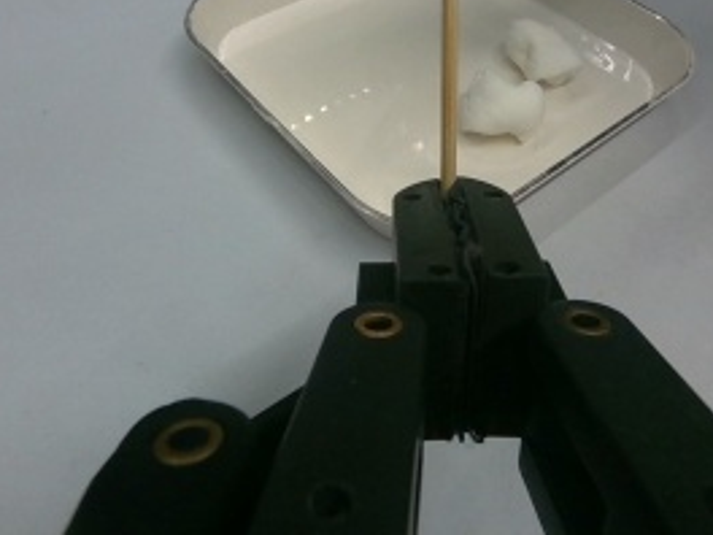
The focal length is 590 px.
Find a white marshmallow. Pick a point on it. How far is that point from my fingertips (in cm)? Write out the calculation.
Where the fingertips would meet: pixel (441, 250), depth ≈ 11.4 cm
White marshmallow: pixel (549, 63), depth ≈ 22.6 cm
Ahead = object depth - fingertip depth = 22.6 - 11.4 = 11.2 cm
Right of the fingertips ≈ 5.1 cm
Down from the fingertips ≈ -6.5 cm
Total distance = sqrt(ahead^2 + right^2 + down^2) = sqrt(11.2^2 + 5.1^2 + (-6.5)^2) = 13.9 cm
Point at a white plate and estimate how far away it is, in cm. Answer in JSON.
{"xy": [314, 28], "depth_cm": 24.5}
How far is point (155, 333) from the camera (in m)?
0.160
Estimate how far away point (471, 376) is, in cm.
7.9
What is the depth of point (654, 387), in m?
0.061
